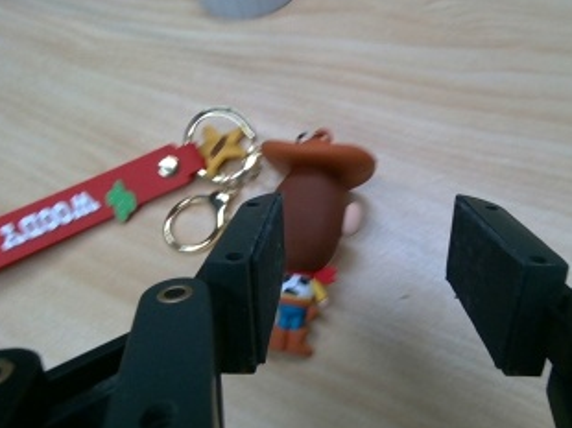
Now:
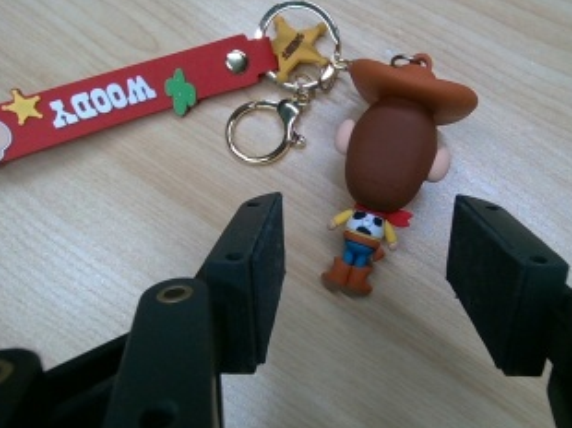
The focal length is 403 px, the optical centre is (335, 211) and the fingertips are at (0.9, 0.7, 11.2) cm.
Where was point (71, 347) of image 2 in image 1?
out of view
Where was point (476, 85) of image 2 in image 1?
[385, 149]
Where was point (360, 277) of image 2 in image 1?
[299, 340]
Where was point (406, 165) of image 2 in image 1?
[321, 223]
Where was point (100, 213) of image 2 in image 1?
[48, 322]
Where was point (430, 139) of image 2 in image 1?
[341, 198]
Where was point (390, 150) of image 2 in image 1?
[302, 212]
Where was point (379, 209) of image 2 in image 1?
[305, 269]
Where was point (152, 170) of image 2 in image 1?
[98, 275]
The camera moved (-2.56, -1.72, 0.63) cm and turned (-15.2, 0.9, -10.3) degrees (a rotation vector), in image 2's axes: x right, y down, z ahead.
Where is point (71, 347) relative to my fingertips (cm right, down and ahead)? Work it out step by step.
Match in image 1: out of view, so can't triangulate
Depth by eye ≈ 12.4 cm
Right of the camera = (x - centre x) × depth / focal length = (71 - 335) × 12.4 / 403 = -8.1 cm
Down from the camera = (y - centre y) × depth / focal length = (347 - 211) × 12.4 / 403 = 4.2 cm
From the fingertips = (right, down, depth) - fingertips = (-8.1, 4.2, 12.4) - (0.9, 0.7, 11.2) = (-9.0, 3.5, 1.2) cm
Between the fingers? no
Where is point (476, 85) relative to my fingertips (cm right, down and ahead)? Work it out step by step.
Match in image 1: (385, 149)
Lens distortion: small
Without the rotation = (385, 149) rotated by (15.2, -0.9, 10.3) degrees = (403, 44)
Shift in x = 403 - 476 = -73 px
Pixels from centre = 403 - 335 = 68 px
Depth = (focal length × move right - pixels from centre × move ahead) / shift = (403 × (-2.56) - 68 × 0.63) / (-73) = (-1031.68 - 42.84) / (-73) = -1074.52 / (-73) = 14.7 cm
Right of the camera = (x - centre x) × depth / focal length = (476 - 335) × 14.7 / 403 = 5.1 cm
Down from the camera = (y - centre y) × depth / focal length = (85 - 211) × 14.7 / 403 = -4.6 cm
From the fingertips = (right, down, depth) - fingertips = (5.1, -4.6, 14.7) - (0.9, 0.7, 11.2) = (4.2, -5.3, 3.5) cm
Between the fingers? no
